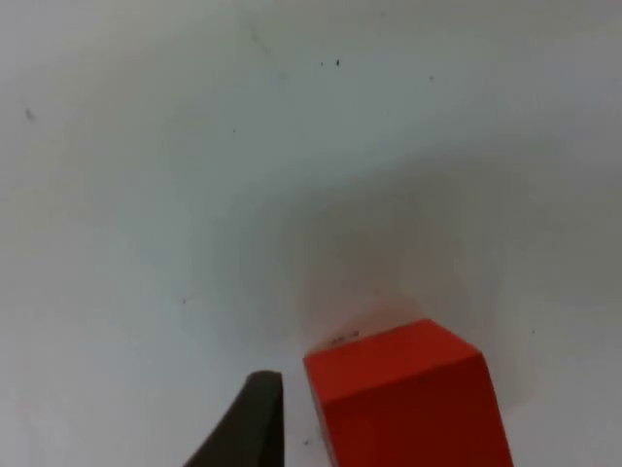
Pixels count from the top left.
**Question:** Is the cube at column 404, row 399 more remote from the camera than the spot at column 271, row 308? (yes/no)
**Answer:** no

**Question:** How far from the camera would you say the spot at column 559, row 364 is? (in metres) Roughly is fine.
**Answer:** Somewhere near 0.22m.

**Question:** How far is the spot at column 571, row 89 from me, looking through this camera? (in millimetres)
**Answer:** 215mm from the camera.

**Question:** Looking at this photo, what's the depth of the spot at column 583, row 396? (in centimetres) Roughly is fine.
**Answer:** Roughly 23cm from the viewpoint.

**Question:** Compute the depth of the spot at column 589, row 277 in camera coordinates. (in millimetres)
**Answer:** About 222mm from the camera.

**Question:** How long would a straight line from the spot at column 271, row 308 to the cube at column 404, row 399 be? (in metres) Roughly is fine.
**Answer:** They're about 0.06m apart.

